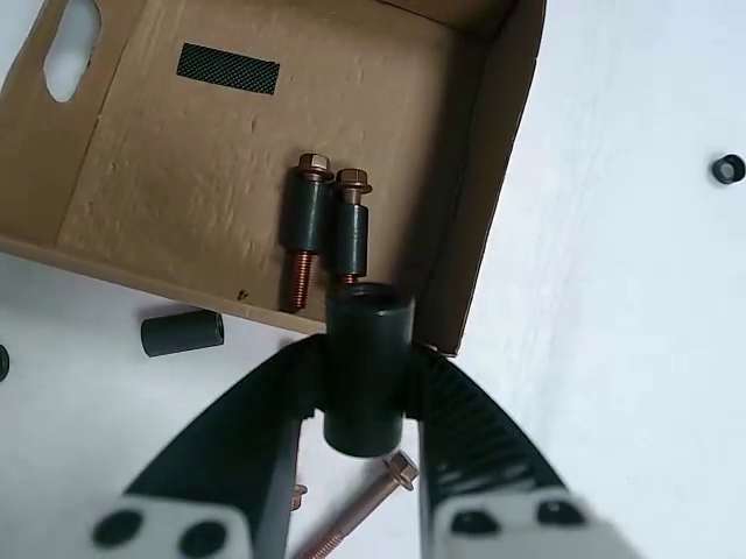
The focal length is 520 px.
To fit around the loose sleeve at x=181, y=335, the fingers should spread 1.7 cm.
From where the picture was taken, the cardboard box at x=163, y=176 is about 25.8 cm away.
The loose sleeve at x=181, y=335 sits 23.7 cm from the camera.
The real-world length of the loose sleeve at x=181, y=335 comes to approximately 3.6 cm.
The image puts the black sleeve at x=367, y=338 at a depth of 12.3 cm.
